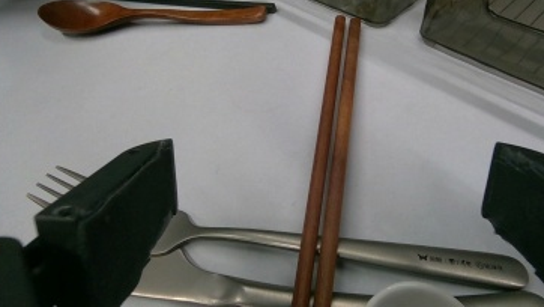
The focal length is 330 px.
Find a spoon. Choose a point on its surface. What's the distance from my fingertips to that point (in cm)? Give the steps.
Where the fingertips would meet: pixel (321, 145), depth ≈ 11.2 cm
Spoon: pixel (75, 17), depth ≈ 25.5 cm
Ahead = object depth − fingertip depth = 25.5 − 11.2 = 14.3 cm
Right of the fingertips ≈ -18.2 cm
Down from the fingertips ≈ -9.2 cm
Total distance = √(ahead² + right² + down²) = √(14.3² + (-18.2)² + (-9.2)²) = 24.9 cm
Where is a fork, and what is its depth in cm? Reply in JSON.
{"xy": [489, 270], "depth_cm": 11.8}
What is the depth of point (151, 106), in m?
0.198
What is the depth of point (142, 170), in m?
0.068
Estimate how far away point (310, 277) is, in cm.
11.9
